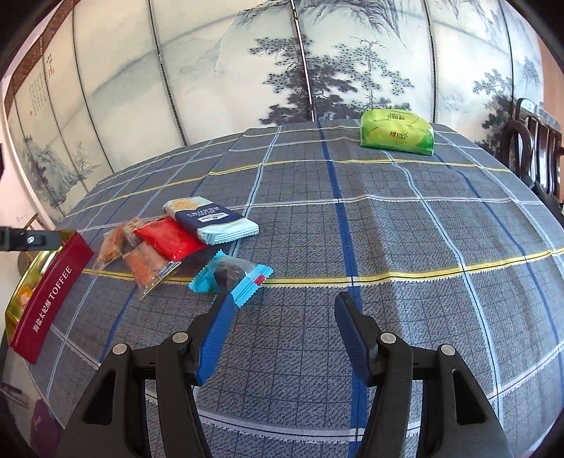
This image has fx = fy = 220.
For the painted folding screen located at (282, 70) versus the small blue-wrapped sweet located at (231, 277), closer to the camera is the small blue-wrapped sweet.
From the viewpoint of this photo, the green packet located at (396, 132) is 0.296 m away.
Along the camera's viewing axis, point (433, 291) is 0.133 m out.
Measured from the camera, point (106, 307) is 0.170 m away.
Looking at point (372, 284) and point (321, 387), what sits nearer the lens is point (321, 387).
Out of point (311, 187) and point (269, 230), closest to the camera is point (269, 230).
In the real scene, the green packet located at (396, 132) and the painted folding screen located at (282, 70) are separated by 0.469 m, point to point.
